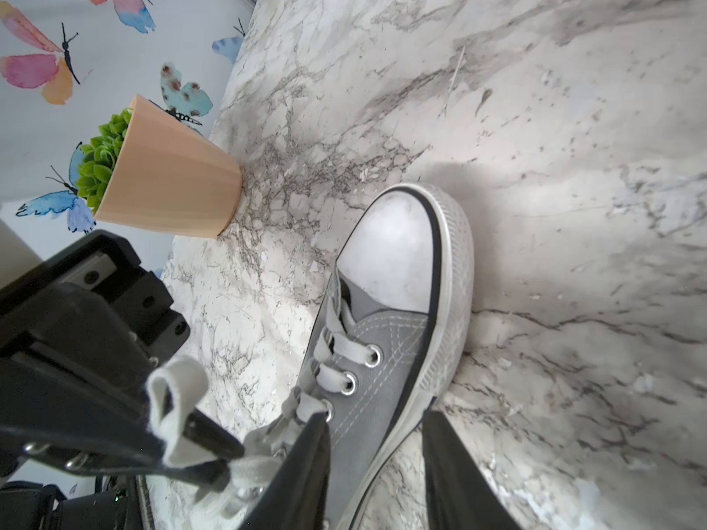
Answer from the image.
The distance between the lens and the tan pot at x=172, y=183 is 32.9 cm.
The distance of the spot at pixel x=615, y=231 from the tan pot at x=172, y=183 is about 37.5 cm.
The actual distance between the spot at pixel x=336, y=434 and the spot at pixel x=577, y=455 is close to 9.4 cm.
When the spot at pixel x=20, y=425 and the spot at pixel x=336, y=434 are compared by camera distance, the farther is the spot at pixel x=336, y=434.
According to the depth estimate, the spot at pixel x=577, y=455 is 10.7 cm from the camera.
